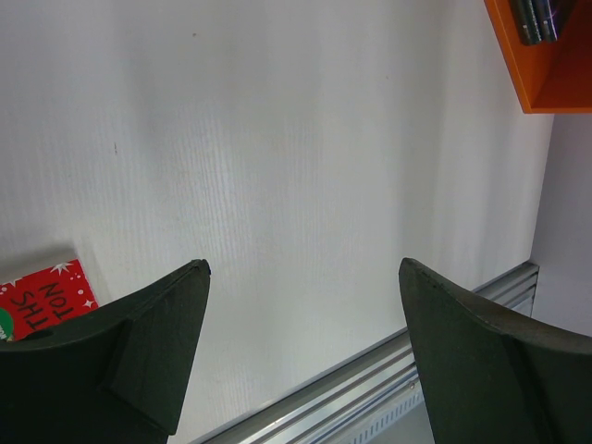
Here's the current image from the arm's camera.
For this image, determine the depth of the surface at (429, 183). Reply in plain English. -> The depth of the surface at (429, 183) is 47.6 cm.
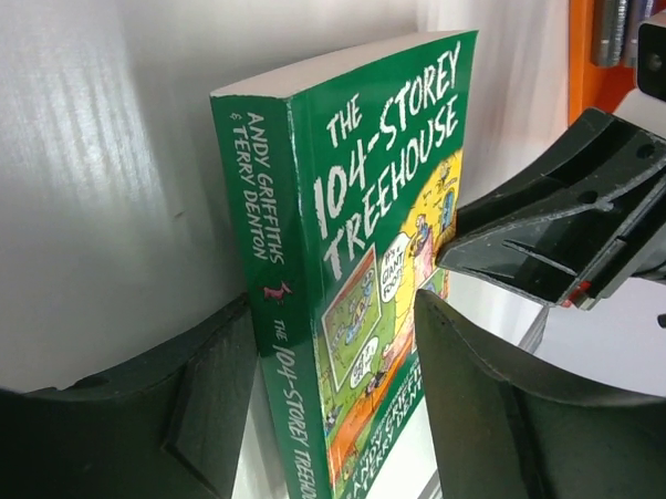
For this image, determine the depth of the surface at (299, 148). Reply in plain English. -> The depth of the surface at (299, 148) is 9.8 cm.
